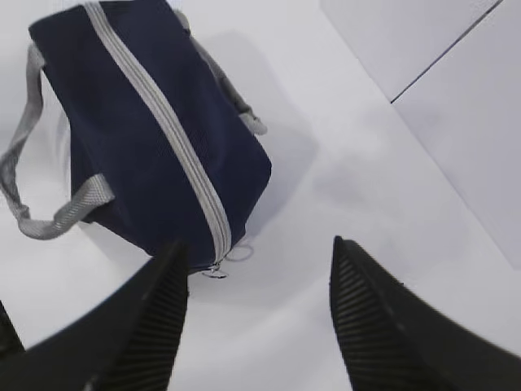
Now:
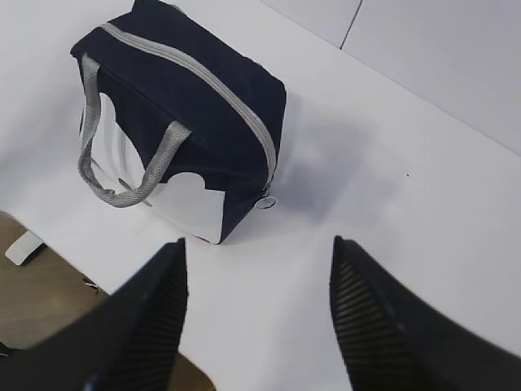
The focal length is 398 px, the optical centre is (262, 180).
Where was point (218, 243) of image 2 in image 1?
hidden
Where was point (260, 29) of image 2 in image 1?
[309, 48]
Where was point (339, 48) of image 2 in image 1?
[390, 102]
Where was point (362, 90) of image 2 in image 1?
[394, 161]
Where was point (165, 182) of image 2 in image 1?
[88, 222]
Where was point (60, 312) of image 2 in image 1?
hidden
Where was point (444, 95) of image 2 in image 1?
[486, 203]
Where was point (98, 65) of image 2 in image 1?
[43, 62]
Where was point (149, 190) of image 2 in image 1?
[56, 233]
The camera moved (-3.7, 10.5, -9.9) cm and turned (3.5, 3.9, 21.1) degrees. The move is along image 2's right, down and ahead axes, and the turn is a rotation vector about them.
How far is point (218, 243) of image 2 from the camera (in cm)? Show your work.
Same point in image 1: hidden, so can't triangulate
Depth ≈ 51.4 cm
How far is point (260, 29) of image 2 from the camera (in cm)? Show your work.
Same point in image 1: (309, 48)
Lens distortion: small
Without the rotation = (309, 48) rotated by (-3.5, -3.9, -21.1) degrees = (237, 71)
Shift in y = 71 - 29 = 42 px
Pixels from centre = 71 - 180 = -109 px
Depth = (focal length * move down - pixels from centre * move ahead) / shift = (398 * 10.5 - (-109) * (-9.9)) / 42 = (4179 - 1079.1) / 42 = 3099.9 / 42 = 73.8 cm
